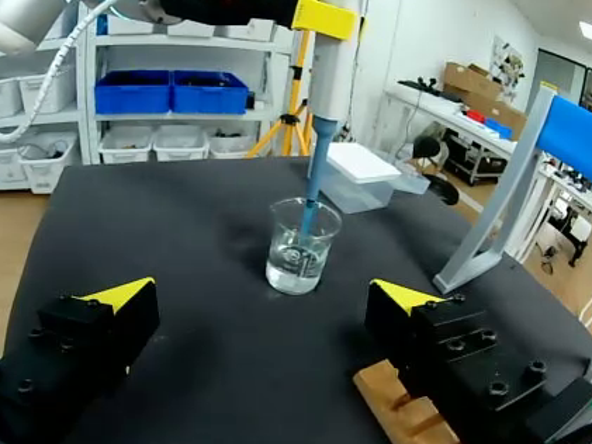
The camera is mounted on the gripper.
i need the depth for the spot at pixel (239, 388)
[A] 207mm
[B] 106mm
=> A
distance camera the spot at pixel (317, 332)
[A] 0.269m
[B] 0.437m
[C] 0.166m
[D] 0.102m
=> A
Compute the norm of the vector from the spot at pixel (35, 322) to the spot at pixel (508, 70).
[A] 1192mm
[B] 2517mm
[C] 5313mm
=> C
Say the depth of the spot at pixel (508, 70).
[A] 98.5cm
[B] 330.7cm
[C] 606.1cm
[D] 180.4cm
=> B
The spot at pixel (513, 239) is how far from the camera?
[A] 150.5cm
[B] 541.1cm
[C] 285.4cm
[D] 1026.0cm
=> A
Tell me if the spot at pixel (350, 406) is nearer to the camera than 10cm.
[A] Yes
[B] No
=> B
